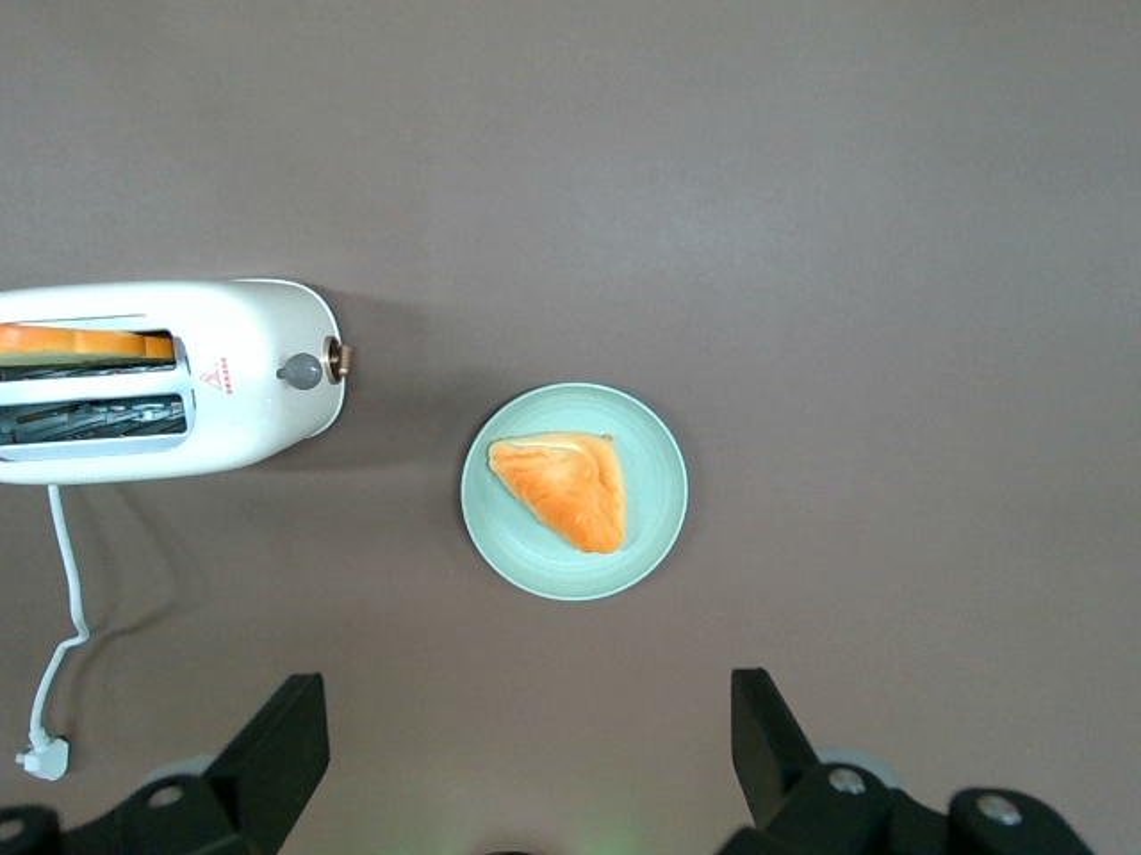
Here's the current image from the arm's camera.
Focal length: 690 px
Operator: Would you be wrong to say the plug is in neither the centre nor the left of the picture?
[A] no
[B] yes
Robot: [B] yes
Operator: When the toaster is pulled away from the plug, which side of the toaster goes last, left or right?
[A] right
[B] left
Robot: [B] left
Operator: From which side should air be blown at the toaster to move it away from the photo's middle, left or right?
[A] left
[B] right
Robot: [B] right
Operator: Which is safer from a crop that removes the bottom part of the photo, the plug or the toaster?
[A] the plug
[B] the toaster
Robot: [B] the toaster
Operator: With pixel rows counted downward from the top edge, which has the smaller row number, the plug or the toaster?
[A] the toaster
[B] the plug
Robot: [A] the toaster
